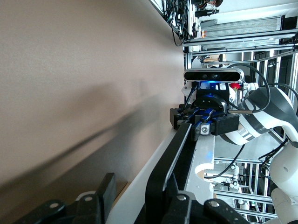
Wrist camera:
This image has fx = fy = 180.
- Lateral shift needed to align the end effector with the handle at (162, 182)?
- Close to 1.9 cm to the right.
